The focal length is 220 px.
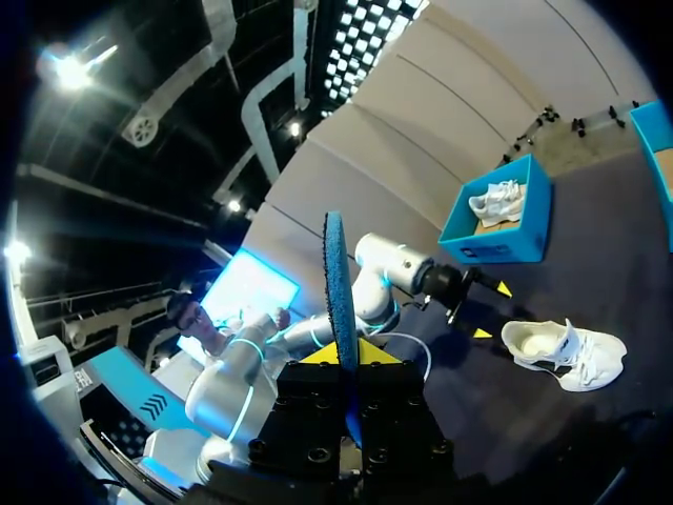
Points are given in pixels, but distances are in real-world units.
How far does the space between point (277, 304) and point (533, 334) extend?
5.808 feet

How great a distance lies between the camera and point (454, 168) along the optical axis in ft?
7.00

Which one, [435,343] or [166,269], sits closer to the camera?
[435,343]

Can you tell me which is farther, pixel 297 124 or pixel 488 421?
pixel 297 124

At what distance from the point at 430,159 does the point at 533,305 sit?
213.5 centimetres

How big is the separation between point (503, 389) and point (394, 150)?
83.53 inches

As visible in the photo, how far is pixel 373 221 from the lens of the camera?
1912 millimetres

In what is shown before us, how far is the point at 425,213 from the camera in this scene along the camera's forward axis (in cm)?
192.6

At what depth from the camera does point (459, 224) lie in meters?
0.79

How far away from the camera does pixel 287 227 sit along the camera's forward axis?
1.90 metres

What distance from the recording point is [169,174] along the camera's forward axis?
10.142ft

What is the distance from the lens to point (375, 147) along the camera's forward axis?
1907mm

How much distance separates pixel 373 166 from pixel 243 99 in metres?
3.89

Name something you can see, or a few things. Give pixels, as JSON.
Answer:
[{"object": "insole", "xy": [339, 284]}, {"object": "shoe", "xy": [563, 352]}]

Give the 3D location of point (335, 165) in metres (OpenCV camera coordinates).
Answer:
(-0.137, -0.809, 1.810)

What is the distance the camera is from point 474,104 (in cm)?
171.5

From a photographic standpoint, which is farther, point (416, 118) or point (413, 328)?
point (416, 118)

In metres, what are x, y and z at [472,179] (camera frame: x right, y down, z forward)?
(1.383, -0.907, 2.152)
